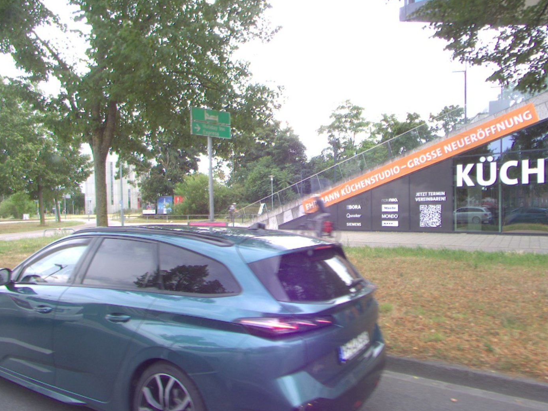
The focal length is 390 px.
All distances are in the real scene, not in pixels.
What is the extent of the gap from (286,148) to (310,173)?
470cm

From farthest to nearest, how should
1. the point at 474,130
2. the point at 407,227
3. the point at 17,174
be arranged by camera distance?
the point at 17,174
the point at 407,227
the point at 474,130

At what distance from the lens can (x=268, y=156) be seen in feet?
206

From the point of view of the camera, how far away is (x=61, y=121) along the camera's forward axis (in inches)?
385

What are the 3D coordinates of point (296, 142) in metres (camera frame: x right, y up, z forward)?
(3.13, 8.34, 53.87)

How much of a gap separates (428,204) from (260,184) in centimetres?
3558

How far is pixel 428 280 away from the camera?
7312 millimetres

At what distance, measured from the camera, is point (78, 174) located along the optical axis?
40.4 m

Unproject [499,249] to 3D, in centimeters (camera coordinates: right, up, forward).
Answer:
(725, -134, 1203)

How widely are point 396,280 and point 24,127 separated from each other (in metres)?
31.5

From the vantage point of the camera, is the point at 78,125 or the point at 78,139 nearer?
the point at 78,125

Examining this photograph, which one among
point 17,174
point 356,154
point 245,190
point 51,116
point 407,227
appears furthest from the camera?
point 245,190

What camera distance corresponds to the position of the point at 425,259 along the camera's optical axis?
9864 mm

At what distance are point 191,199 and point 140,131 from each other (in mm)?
44016

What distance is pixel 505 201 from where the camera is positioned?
627 inches

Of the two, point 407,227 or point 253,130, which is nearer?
point 253,130

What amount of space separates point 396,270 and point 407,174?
36.2 feet

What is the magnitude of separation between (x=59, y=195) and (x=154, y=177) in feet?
65.8

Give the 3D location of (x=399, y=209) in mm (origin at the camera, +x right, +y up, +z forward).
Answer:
(6190, -201, 18769)

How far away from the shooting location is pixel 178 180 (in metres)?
65.3

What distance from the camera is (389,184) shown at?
62.7 ft

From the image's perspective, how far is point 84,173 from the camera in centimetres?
4277

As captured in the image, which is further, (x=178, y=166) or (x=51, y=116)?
(x=178, y=166)
